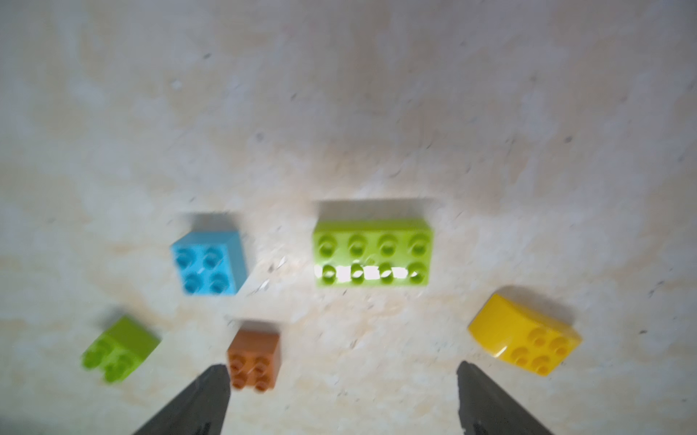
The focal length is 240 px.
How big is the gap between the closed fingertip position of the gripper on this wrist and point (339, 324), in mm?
83

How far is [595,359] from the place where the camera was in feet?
0.580

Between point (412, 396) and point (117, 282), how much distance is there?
0.239 meters

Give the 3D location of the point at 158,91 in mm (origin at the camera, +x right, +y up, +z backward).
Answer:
(-96, 66, -127)

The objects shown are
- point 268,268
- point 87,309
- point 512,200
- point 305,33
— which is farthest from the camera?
point 87,309

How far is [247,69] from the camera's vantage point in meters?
0.120

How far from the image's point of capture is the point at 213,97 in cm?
12.6

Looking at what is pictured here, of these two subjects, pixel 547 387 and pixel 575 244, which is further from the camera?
pixel 547 387

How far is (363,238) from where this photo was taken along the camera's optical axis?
0.128m

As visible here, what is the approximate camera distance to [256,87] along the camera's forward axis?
123 mm

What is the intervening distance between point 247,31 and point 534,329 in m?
0.217

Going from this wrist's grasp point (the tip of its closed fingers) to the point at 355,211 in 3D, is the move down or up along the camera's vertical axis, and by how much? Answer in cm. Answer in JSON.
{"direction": "up", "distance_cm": 5.9}

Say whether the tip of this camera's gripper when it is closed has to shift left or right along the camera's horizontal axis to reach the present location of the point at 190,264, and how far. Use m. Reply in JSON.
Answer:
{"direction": "left", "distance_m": 0.088}

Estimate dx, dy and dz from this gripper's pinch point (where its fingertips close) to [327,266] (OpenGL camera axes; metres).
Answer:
(-0.010, 0.030, -0.039)

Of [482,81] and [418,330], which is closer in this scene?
[482,81]

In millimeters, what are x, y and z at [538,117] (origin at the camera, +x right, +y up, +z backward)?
(97, 51, -121)

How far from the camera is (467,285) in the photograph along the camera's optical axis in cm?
15.9

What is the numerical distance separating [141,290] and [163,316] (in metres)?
0.024

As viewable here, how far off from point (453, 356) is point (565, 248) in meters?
0.101

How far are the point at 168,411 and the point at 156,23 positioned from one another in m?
0.152

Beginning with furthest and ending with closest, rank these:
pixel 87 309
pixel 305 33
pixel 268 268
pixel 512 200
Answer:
pixel 87 309, pixel 268 268, pixel 512 200, pixel 305 33

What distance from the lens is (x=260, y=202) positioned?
0.480 feet

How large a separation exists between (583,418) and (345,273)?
24.2 cm

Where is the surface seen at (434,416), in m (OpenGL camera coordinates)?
(0.078, -0.151, -0.209)

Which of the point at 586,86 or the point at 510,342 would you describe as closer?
the point at 586,86

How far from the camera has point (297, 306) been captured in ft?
0.568

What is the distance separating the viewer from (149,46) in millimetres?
119
